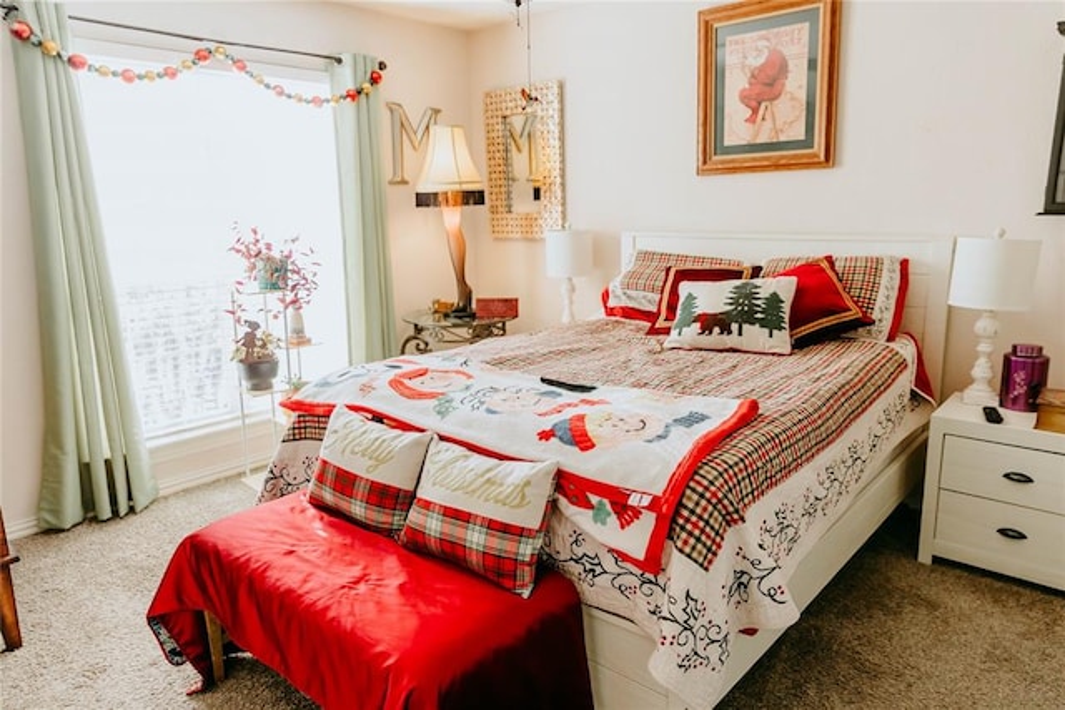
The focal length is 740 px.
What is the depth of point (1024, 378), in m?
2.539
